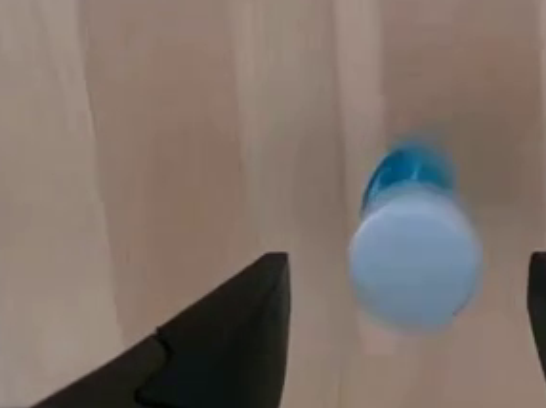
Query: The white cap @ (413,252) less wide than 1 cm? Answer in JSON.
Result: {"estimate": false}
